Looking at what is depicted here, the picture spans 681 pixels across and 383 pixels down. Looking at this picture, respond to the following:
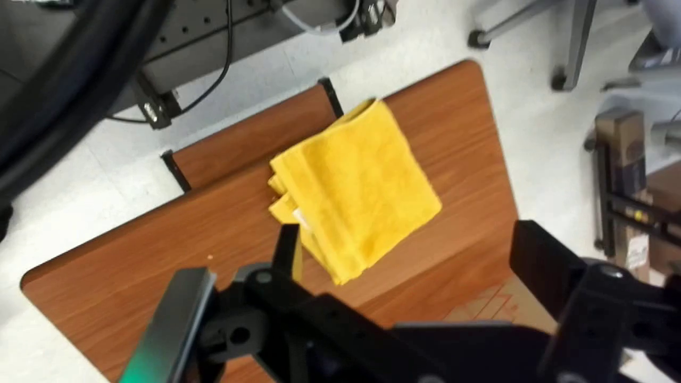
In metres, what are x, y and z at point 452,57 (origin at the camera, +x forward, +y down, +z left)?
(1.231, -0.428, -0.346)

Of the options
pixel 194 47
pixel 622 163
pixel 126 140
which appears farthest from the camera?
pixel 622 163

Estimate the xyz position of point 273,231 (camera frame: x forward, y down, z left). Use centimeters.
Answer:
(48.2, 4.7, 8.5)

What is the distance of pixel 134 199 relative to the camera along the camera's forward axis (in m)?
1.14

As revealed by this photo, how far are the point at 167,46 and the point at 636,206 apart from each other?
1517mm

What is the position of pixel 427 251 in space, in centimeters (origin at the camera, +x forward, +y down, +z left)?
(53.9, 8.0, -11.7)

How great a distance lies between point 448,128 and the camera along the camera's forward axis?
0.49 metres

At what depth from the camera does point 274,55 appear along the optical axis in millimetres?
1097

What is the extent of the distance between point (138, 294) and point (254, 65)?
795 millimetres

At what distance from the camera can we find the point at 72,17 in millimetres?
392

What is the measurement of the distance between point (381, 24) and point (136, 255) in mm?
379

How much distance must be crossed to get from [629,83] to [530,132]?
0.40 metres

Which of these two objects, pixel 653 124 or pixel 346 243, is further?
pixel 653 124

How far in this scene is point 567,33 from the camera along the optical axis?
50.40 inches

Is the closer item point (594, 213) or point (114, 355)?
point (114, 355)

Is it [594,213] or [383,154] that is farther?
[594,213]

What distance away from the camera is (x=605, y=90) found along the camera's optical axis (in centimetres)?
138.1

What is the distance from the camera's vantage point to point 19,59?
392 millimetres

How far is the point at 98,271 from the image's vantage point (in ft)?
1.44

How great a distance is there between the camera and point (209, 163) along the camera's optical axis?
107.3 centimetres

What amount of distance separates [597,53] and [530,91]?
0.27 metres

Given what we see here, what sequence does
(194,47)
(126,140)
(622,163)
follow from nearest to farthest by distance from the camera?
(194,47)
(126,140)
(622,163)

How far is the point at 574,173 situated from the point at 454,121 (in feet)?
4.06
